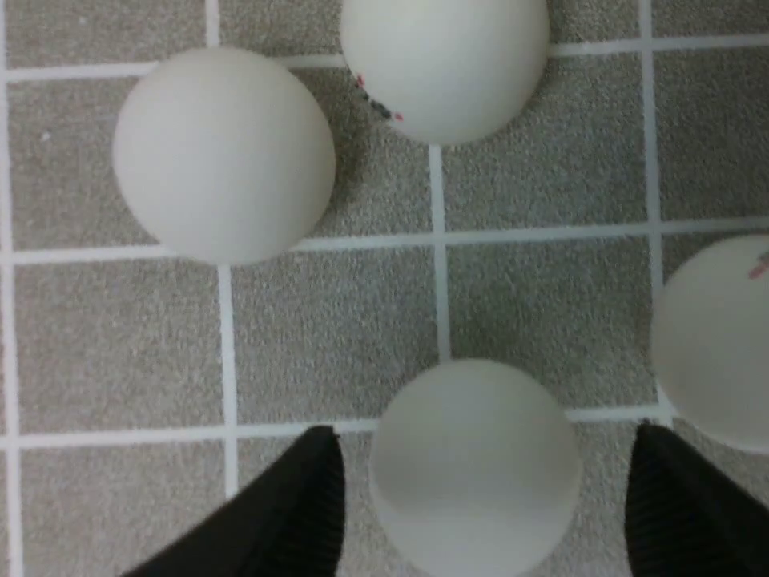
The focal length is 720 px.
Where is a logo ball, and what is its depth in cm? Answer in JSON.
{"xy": [765, 344], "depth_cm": 12.1}
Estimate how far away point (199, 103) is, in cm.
12.6
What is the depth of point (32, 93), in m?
0.160
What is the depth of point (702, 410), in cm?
13.0
